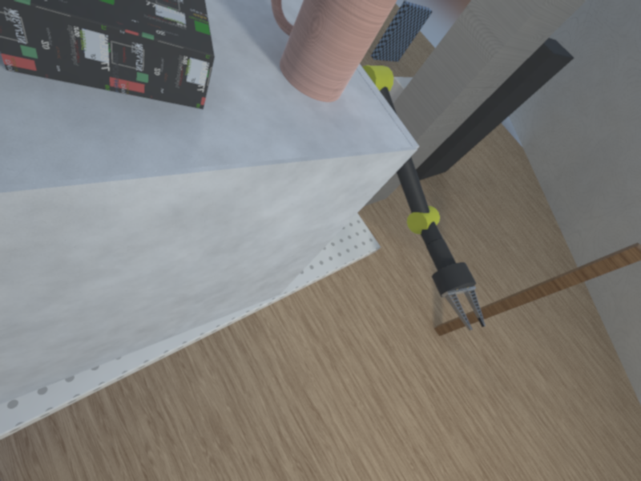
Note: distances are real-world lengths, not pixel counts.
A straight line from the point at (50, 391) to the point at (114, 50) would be 497 mm long.
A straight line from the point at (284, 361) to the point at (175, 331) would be 934 mm long.
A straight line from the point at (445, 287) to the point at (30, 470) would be 1245 mm long.
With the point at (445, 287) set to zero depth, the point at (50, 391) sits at -272 mm.
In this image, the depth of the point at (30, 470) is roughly 919 mm.
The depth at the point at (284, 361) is 1396 mm.
